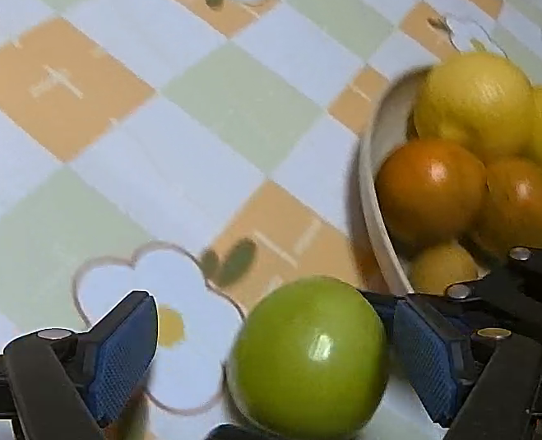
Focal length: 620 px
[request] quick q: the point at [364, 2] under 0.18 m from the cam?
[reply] no
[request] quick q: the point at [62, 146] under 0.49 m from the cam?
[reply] yes
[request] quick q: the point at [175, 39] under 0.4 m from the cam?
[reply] yes
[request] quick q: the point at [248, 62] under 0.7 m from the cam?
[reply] yes
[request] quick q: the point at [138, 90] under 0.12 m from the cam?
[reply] no
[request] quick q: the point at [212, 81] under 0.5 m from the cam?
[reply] yes
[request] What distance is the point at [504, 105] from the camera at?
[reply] 0.255 m, roughly.
